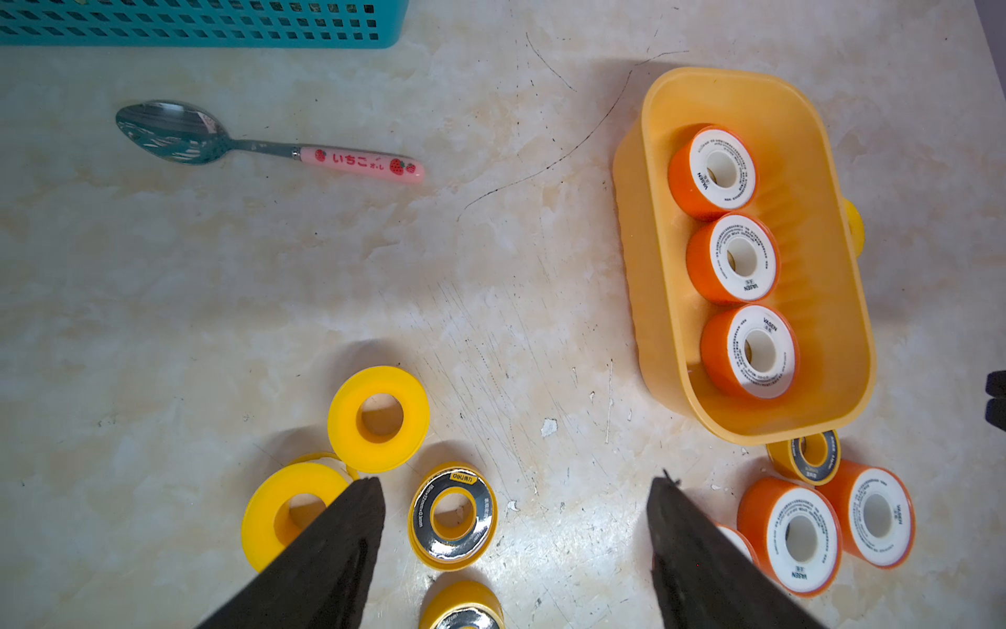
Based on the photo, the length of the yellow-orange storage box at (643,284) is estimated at 24 centimeters.
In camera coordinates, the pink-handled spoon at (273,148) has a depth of 23 centimeters.
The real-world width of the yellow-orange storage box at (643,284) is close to 17 centimeters.
